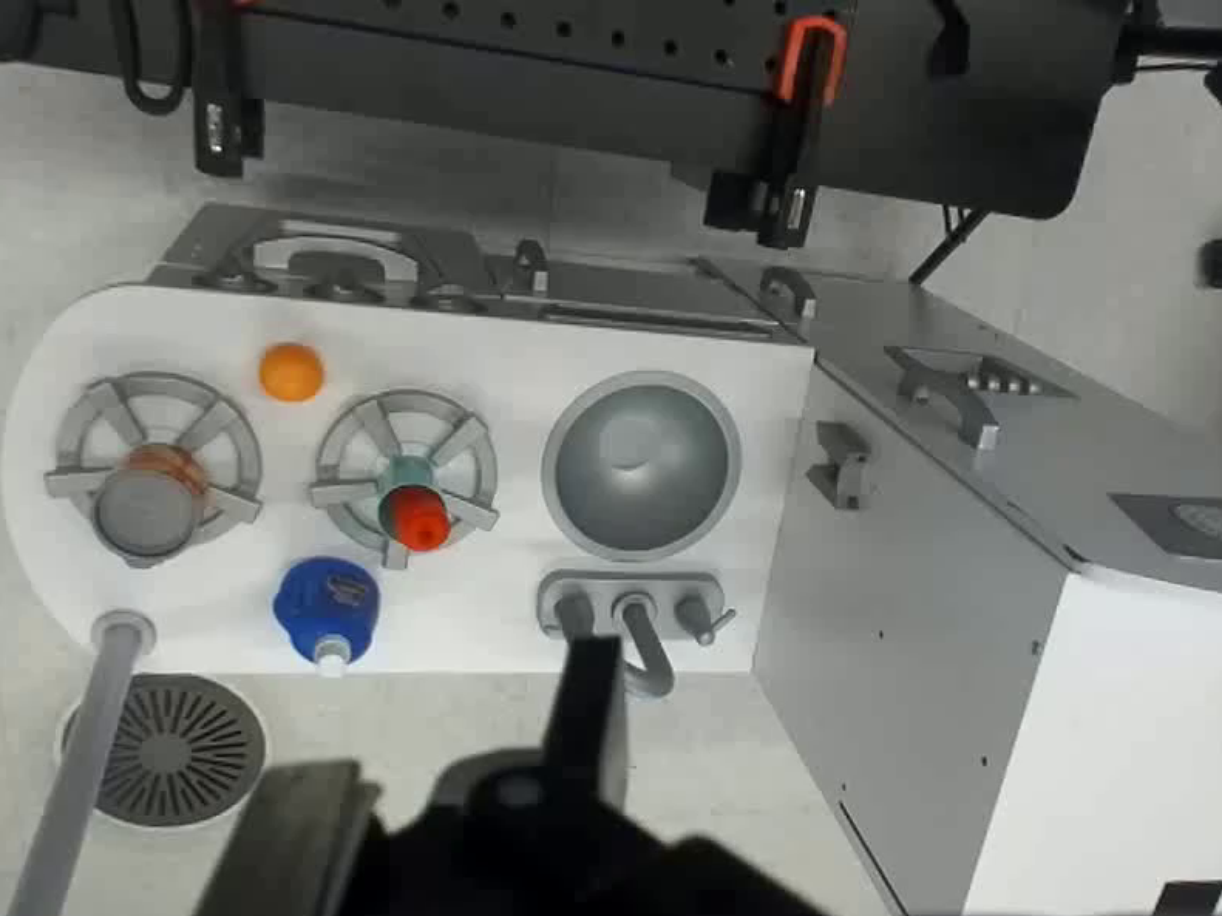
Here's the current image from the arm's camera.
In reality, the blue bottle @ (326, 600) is 8.8 cm wide.
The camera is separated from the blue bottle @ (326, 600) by 85.6 cm.
